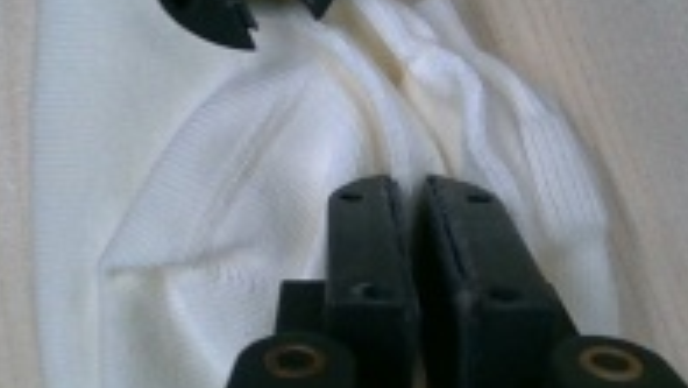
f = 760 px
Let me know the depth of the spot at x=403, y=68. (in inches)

3.8

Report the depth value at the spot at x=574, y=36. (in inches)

5.0

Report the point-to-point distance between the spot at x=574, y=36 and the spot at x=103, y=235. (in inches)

3.2

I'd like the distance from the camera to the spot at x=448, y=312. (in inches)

2.7

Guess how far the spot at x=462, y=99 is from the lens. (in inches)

3.8

